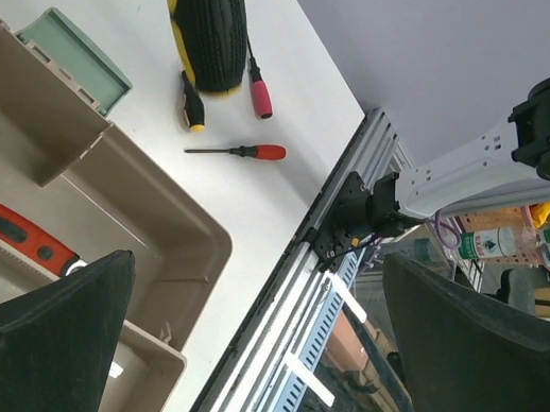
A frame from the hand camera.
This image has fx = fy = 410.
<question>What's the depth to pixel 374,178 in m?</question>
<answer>About 0.830 m from the camera.</answer>
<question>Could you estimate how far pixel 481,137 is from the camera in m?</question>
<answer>I'd say 0.477 m.</answer>
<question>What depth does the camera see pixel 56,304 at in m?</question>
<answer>Estimated at 0.095 m.</answer>
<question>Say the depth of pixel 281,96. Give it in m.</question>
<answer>I'd estimate 0.677 m.</answer>
